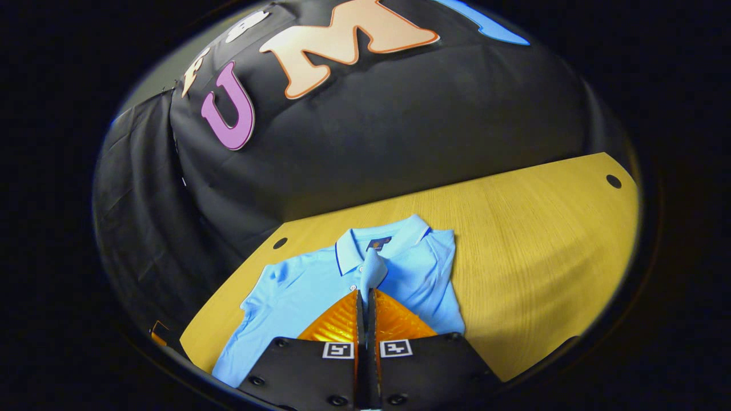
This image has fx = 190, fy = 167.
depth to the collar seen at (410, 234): 28.0 centimetres
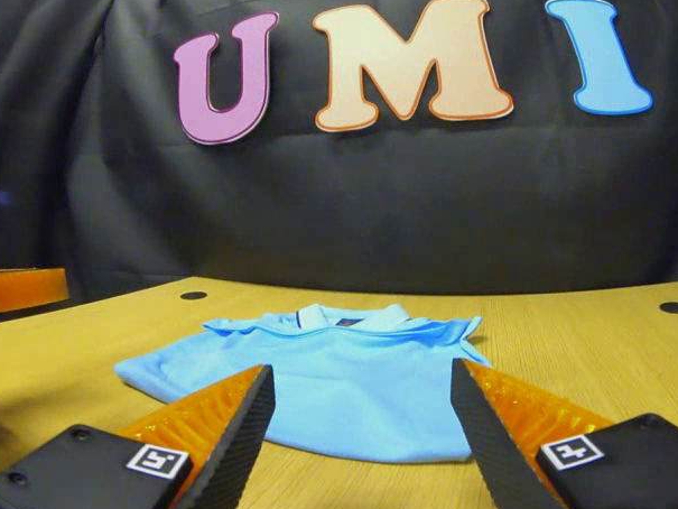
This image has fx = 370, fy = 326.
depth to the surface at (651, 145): 43.6 centimetres
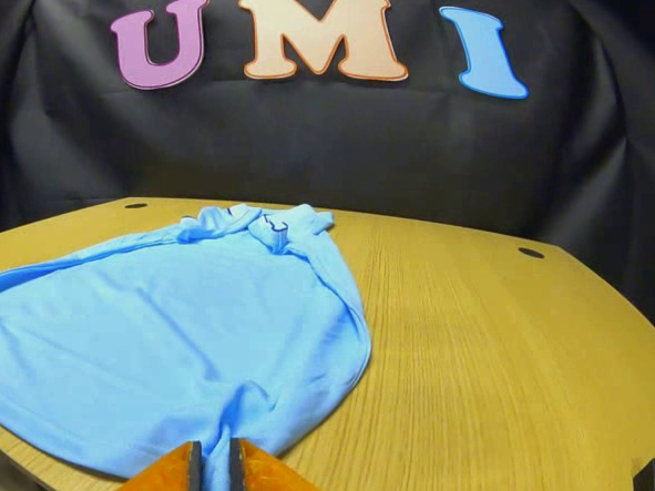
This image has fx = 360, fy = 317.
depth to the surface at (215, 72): 72.1 centimetres
